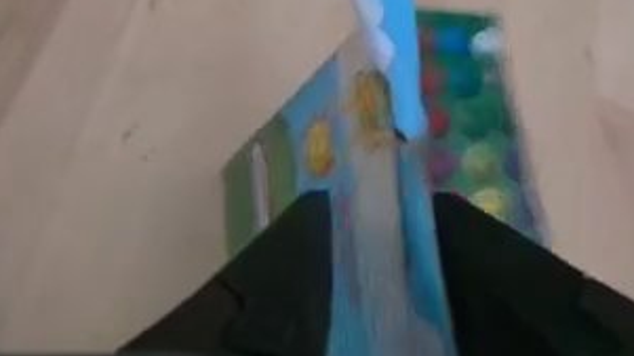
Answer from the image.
Operator: Which one is closer to the lens, point (295, 222) or point (504, 9), in this image?
Robot: point (295, 222)
Operator: Based on this photo, what's the distance between point (504, 9) and point (314, 163), in centimeters?
Robot: 17.7
Operator: What is the distance between the camera and point (314, 163), in centimeters?
Robot: 13.0
Operator: distance from camera to point (552, 112), in centimeters?
Robot: 26.7
Operator: How long would a straight line from point (552, 112) to point (531, 1) be, in centimeters?
Robot: 5.2
Operator: Let me know whether point (283, 300) is farther from the camera than 10 cm. Return a boolean.
Robot: False
Operator: Between point (531, 1) and point (68, 144), what's closest to the camera?
Robot: point (68, 144)
Operator: Distance between point (295, 222) and point (283, 300) please
Measure in centimeters.
Robot: 2.2
